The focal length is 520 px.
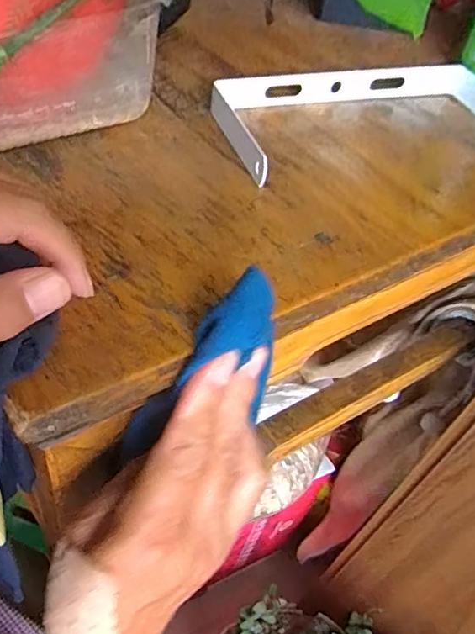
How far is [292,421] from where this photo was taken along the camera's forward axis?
17.90 inches

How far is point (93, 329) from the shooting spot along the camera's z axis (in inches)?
8.66

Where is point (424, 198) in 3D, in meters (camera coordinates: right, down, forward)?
(0.099, -0.059, 0.341)

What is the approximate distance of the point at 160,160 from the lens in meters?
0.333

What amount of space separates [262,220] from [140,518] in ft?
0.574

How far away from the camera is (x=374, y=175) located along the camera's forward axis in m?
0.351

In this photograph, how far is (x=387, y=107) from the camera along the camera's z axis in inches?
17.36

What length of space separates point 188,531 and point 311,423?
0.875 feet

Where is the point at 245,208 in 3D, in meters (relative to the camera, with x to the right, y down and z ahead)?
(0.000, -0.053, 0.309)

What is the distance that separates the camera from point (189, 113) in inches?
15.18

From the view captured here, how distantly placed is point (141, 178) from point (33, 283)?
0.145 m

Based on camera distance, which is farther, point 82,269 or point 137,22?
point 137,22

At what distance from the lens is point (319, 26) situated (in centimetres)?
54.4

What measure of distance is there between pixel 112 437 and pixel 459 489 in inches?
17.14

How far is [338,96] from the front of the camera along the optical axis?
0.425 metres

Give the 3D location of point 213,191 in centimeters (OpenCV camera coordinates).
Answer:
(-1.8, -6.5, 31.8)

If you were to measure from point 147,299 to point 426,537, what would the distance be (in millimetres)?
538

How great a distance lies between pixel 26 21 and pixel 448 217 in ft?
0.780

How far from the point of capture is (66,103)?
312 mm
